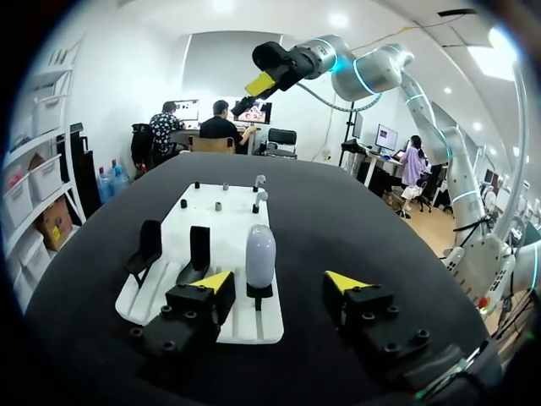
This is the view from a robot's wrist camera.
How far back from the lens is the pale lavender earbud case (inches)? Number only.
5.0
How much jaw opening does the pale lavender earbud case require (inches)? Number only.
0.9
